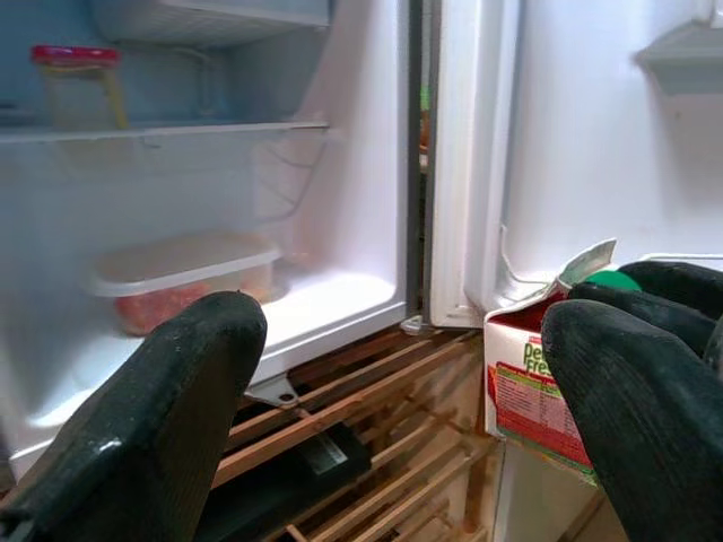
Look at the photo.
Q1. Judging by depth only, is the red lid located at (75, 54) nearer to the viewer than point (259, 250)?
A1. Yes

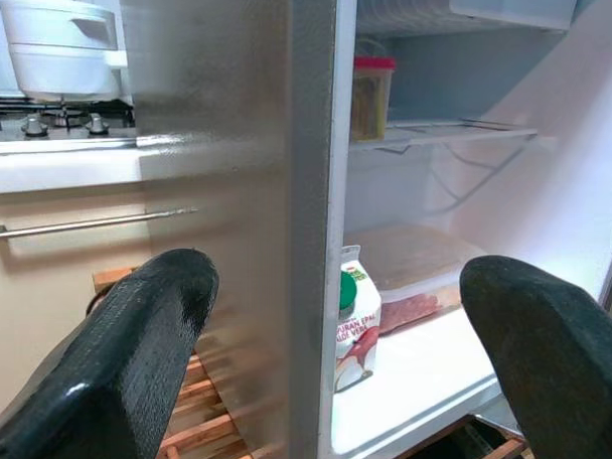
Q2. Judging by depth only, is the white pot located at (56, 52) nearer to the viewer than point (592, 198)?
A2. No

